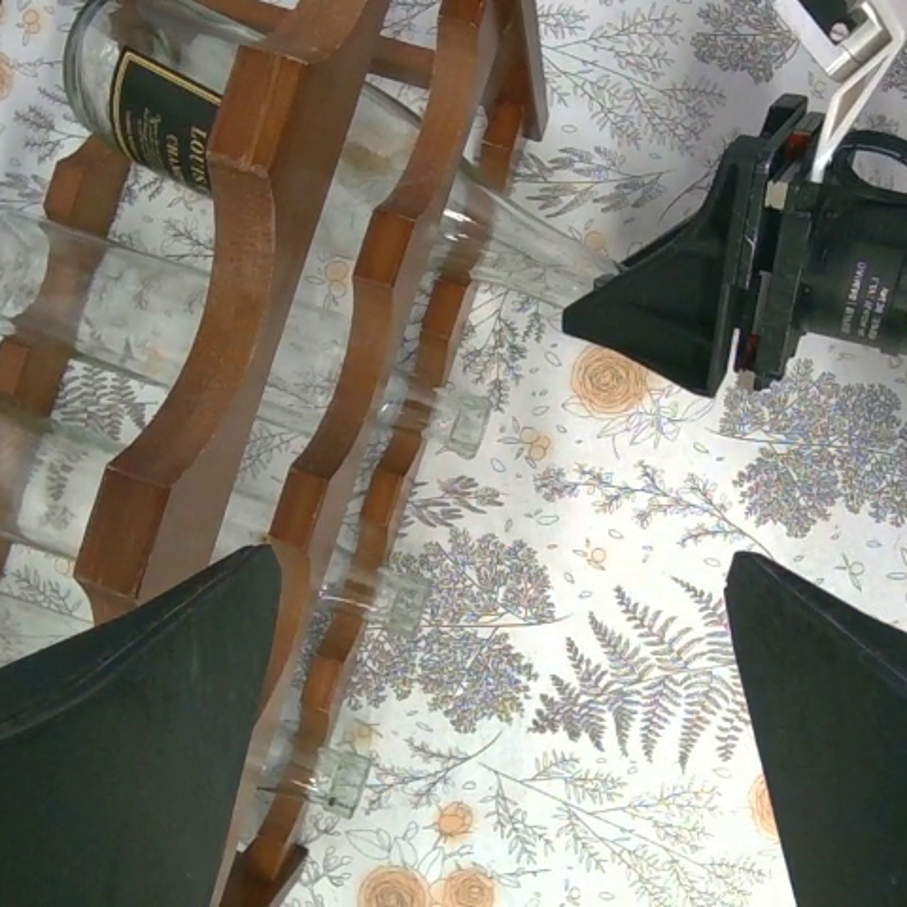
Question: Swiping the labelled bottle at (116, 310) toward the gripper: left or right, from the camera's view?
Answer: right

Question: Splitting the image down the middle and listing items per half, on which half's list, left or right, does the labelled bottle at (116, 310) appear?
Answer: left

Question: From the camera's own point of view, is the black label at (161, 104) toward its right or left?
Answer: left

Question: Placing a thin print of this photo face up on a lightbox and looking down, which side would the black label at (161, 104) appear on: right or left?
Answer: left

